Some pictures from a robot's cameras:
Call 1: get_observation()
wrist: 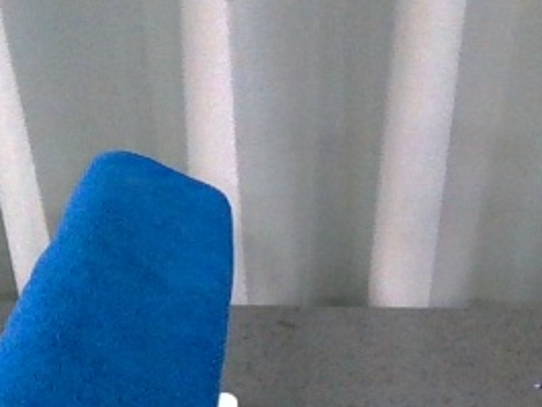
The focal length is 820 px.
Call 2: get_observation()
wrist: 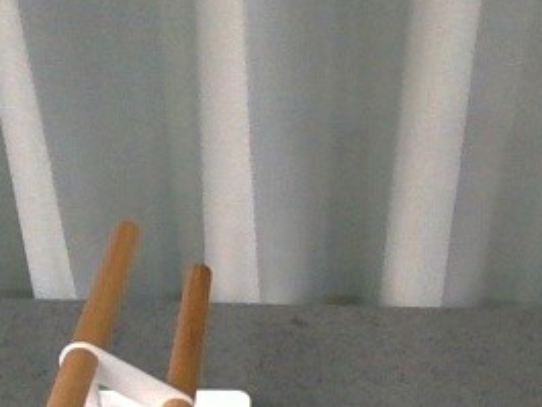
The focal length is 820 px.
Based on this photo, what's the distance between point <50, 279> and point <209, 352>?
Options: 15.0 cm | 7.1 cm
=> 15.0 cm
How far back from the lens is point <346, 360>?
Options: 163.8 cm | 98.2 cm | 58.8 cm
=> 58.8 cm
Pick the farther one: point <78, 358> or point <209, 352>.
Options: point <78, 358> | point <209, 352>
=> point <209, 352>
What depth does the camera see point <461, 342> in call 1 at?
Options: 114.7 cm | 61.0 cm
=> 61.0 cm
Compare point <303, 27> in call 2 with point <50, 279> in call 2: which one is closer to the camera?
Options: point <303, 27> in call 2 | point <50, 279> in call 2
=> point <303, 27> in call 2
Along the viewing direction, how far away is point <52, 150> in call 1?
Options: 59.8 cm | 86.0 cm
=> 59.8 cm
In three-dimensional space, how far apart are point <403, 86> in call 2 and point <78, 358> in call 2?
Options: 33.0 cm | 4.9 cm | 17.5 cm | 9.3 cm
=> 33.0 cm
